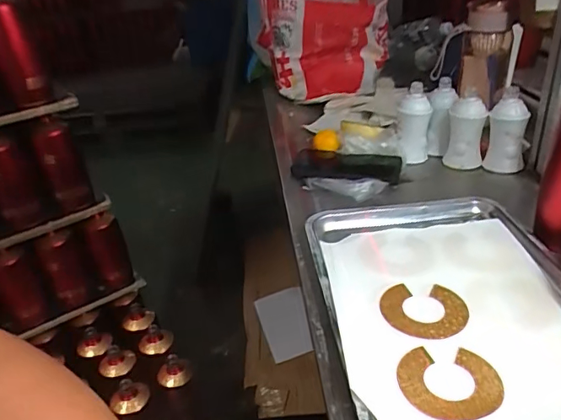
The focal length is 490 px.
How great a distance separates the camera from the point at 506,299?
483 mm

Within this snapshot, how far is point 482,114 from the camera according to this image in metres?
0.744

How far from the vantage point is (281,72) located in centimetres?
110.2

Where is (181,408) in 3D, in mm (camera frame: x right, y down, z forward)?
(-226, 458, 1117)

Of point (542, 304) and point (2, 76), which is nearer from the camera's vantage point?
point (542, 304)

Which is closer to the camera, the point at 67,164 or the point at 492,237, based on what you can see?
the point at 492,237

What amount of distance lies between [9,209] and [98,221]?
177 mm

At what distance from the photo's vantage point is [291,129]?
1.040 metres

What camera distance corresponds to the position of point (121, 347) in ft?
3.680

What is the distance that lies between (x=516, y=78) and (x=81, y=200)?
3.121ft

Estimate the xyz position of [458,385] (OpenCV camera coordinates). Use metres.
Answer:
(0.147, 0.145, 0.390)

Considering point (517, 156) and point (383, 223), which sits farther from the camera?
point (517, 156)

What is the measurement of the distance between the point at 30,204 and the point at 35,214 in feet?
0.081

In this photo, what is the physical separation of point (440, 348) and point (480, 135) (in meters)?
0.431

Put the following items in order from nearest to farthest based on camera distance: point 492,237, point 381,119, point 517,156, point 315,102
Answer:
point 492,237 < point 517,156 < point 381,119 < point 315,102

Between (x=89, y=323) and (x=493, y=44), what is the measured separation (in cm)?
101.0

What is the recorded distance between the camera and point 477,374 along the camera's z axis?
400 mm

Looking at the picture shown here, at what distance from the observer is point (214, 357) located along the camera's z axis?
1481mm

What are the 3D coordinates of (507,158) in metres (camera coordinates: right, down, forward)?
(0.347, -0.078, 0.739)

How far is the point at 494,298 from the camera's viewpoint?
0.488 metres

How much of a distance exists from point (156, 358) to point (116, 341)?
5.01 inches

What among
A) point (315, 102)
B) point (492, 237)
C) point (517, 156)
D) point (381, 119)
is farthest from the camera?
point (315, 102)

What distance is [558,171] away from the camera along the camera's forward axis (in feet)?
1.765
